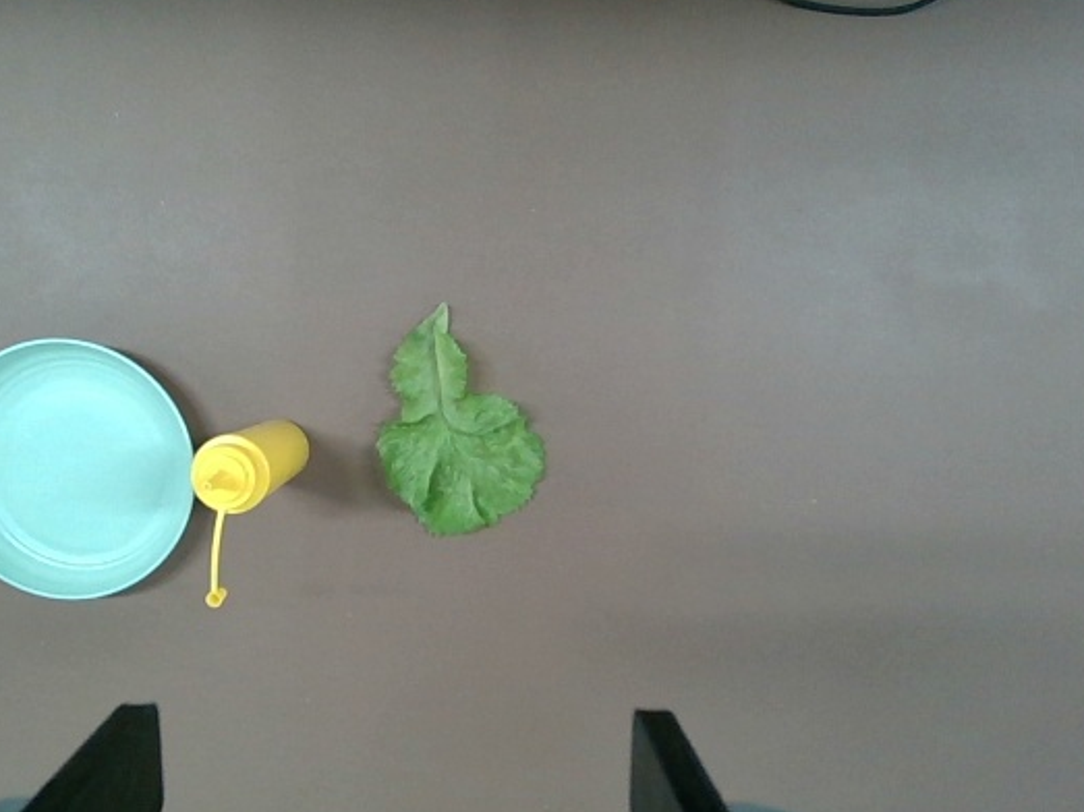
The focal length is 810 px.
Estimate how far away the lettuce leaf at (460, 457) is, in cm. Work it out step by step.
Real size ~ 14.1 cm
Edges: (394, 363), (502, 515)
Size in the image = sqrt((502 - 394)**2 + (515 - 363)**2) = 186 px
Distance from the camera = focal length * real size / size in the image = 810 * 14.1 / 186 = 61.4 cm
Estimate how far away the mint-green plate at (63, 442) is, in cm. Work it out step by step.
Real size ~ 19.6 cm
Edges: (63, 340), (63, 597)
Size in the image = 597 - 340 = 257 px
Distance from the camera = focal length * real size / size in the image = 810 * 19.6 / 257 = 61.8 cm
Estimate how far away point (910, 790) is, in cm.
63.9
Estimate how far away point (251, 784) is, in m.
0.652
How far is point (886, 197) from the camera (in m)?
0.585
